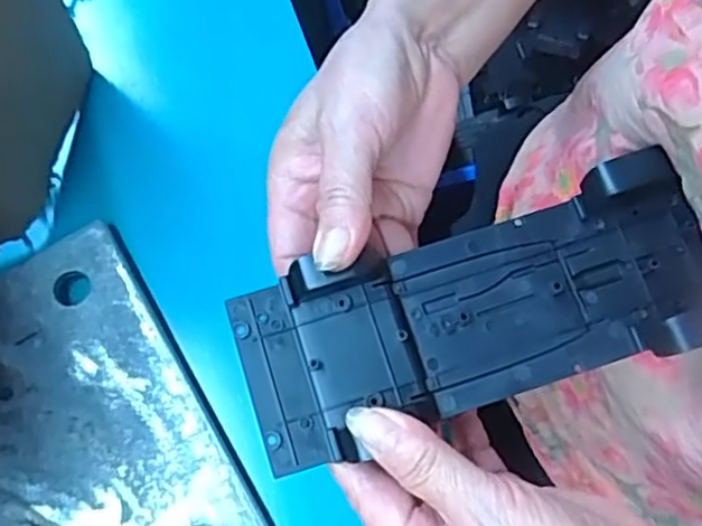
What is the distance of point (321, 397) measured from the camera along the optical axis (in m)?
0.284

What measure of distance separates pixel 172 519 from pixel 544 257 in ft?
0.656

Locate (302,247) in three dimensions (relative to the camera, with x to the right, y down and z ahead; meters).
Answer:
(-0.020, -0.006, 0.314)

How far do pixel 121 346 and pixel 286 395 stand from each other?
0.378 ft

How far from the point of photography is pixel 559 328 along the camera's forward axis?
29.6cm

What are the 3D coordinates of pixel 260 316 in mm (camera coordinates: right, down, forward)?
(-36, 21, 294)

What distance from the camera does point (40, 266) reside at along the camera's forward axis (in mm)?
375

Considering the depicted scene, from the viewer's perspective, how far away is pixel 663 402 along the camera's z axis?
33.7 centimetres

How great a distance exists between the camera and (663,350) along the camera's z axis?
0.927 ft

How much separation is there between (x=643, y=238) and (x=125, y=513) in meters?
0.255

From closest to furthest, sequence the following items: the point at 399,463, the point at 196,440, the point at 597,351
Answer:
the point at 399,463
the point at 597,351
the point at 196,440

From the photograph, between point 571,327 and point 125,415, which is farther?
point 125,415

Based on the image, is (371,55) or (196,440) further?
(196,440)

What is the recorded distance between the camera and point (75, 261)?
0.376m

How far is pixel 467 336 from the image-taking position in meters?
0.295

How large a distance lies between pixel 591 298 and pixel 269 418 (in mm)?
137

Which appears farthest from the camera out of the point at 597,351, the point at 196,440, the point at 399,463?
the point at 196,440

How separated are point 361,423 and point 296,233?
0.091 metres

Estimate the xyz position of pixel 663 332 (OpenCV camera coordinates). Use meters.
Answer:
(0.119, 0.027, 0.281)

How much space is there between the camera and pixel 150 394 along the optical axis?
352mm

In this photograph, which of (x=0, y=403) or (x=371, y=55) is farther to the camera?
(x=0, y=403)

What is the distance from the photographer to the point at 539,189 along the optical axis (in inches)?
16.67

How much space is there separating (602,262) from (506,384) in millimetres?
66
